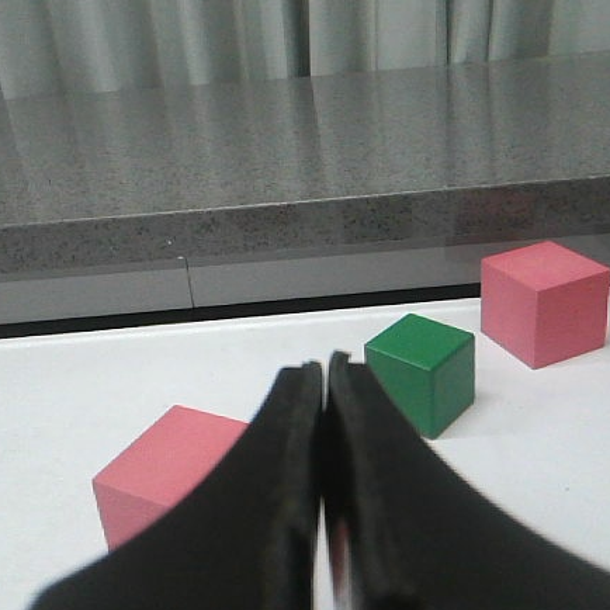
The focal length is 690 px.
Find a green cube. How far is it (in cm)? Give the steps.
Pixel: (420, 359)
Opposite edges: (398, 321), (463, 409)
Size in pixels = √((463 − 398)² + (409 − 321)²) = 109 px
Real size ≈ 6.5 cm
Distance from the camera = focal length × real size / size in pixels = 690 × 6.5 / 109 = 41.1 cm
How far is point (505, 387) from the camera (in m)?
0.443
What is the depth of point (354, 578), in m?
0.074
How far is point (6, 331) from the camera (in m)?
0.570
